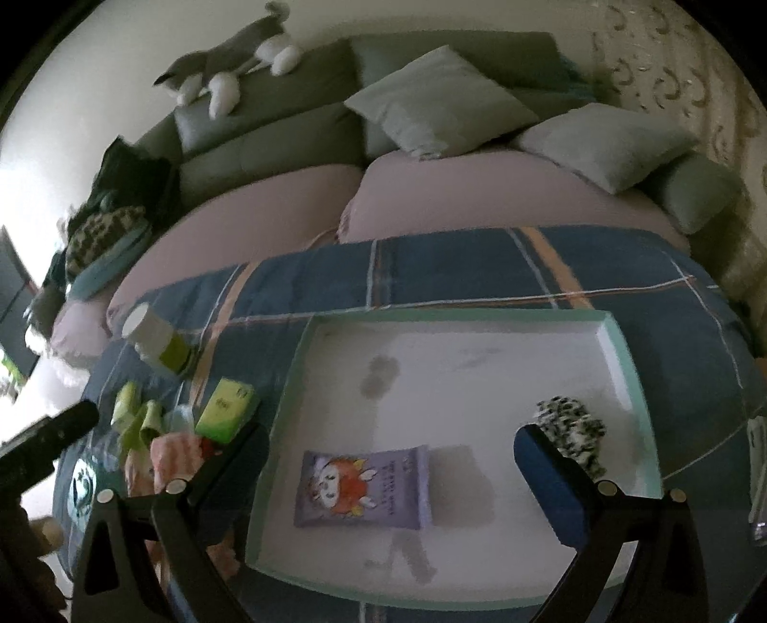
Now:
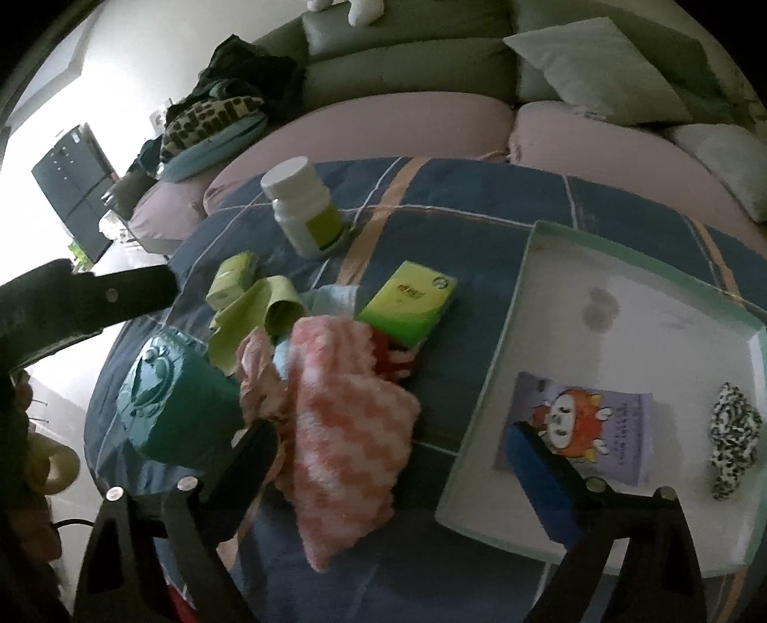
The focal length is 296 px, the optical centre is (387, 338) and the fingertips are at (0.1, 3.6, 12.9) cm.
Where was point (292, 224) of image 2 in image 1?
[150, 361]
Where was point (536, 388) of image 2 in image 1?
[311, 463]
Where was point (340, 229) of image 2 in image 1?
[188, 354]
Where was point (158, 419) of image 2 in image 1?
[91, 515]
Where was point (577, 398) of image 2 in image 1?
[341, 466]
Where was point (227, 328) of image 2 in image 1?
[125, 448]
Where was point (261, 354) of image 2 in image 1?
[133, 468]
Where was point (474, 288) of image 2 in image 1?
[274, 387]
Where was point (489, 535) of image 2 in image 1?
[303, 578]
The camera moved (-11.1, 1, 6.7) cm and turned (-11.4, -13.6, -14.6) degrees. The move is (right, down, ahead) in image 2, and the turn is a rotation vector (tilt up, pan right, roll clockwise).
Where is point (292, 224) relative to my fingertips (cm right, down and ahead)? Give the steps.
Same point in image 1: (150, 361)
Lens distortion: too large to triangulate
Depth ~ 24.3 cm
Right of the camera ~ -8.7 cm
Down from the camera ~ -10.2 cm
From the fingertips = (right, down, depth) - fingertips = (-8.7, -10.2, 24.3) - (0.1, 3.6, 12.9) = (-8.8, -13.8, 11.4) cm
Between the fingers? no
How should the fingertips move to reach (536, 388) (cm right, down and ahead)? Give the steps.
Same point in image 1: (311, 463)
Lens distortion: too large to triangulate
Depth ~ 15.8 cm
Right of the camera ~ 8.8 cm
Down from the camera ~ 3.0 cm
From the fingertips = (right, down, depth) - fingertips = (8.8, 3.0, 15.8) - (0.1, 3.6, 12.9) = (8.7, -0.6, 2.9) cm
Between the fingers? no
